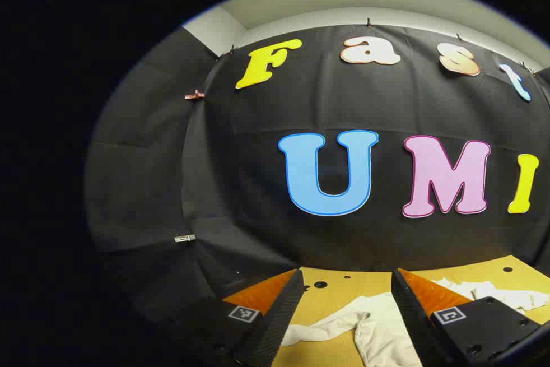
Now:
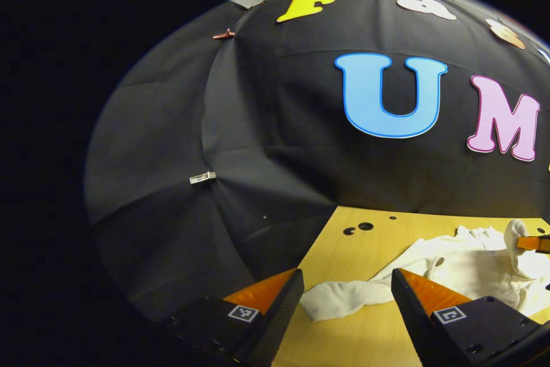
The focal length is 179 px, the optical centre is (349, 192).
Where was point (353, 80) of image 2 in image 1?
[293, 163]
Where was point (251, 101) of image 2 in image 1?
[220, 176]
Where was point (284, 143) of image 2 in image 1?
[248, 215]
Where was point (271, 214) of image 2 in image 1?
[243, 272]
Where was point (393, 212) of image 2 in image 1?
[349, 272]
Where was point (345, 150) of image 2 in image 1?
[295, 223]
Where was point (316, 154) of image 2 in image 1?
[273, 226]
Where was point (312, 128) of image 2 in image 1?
[268, 204]
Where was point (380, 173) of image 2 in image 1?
[327, 242]
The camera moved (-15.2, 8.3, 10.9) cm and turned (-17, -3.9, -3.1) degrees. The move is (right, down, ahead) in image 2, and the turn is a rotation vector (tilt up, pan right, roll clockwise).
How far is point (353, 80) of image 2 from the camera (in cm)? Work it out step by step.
Match in image 1: (293, 163)
Lens distortion: too large to triangulate
Depth by eye ≈ 43.9 cm
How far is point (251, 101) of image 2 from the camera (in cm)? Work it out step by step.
Match in image 1: (220, 176)
Lens distortion: too large to triangulate
Depth by eye ≈ 50.6 cm
